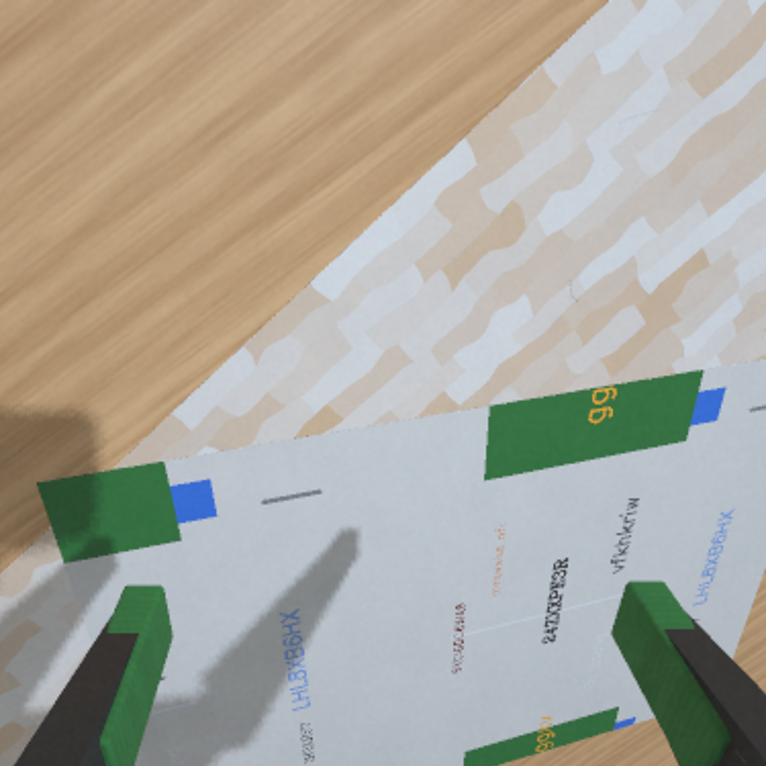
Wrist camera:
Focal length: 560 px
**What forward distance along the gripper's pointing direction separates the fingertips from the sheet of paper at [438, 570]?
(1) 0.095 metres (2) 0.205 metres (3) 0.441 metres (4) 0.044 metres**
1

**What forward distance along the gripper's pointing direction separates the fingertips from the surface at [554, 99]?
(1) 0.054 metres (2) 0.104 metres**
2

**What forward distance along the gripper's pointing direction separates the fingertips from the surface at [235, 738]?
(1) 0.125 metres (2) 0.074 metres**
2

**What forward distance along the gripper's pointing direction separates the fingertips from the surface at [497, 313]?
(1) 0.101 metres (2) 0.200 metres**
1

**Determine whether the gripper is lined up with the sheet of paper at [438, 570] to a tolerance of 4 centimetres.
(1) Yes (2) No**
2

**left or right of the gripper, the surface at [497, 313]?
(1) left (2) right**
2

